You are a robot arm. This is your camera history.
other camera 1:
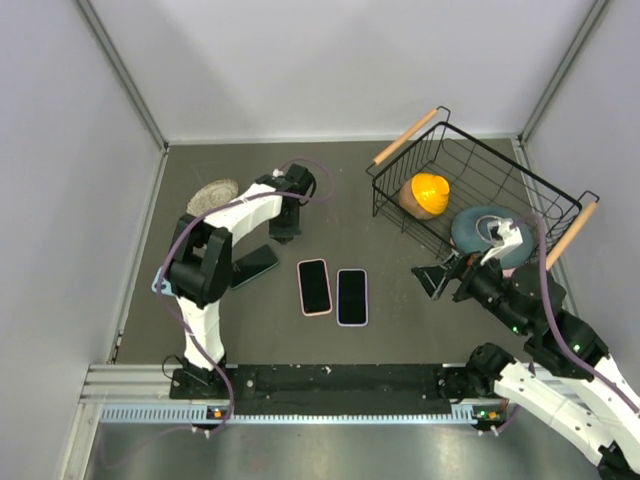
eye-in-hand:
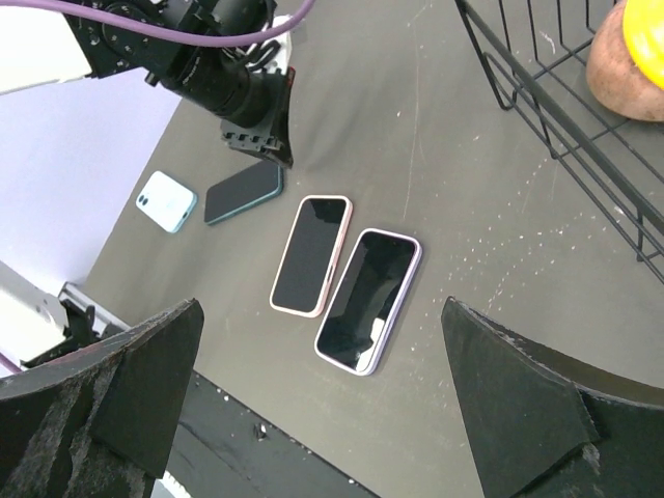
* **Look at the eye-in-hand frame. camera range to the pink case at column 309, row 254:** 49.1 centimeters
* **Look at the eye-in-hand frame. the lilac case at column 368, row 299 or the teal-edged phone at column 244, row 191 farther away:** the teal-edged phone
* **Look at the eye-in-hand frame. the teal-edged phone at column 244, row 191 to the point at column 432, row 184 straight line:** 28.7 centimeters
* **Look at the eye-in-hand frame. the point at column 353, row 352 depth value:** 41.7 centimeters
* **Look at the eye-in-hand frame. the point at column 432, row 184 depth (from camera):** 45.4 centimeters
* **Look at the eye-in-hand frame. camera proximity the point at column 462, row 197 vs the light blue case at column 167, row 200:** the point at column 462, row 197
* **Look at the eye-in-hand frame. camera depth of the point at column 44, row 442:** 6.6 centimeters
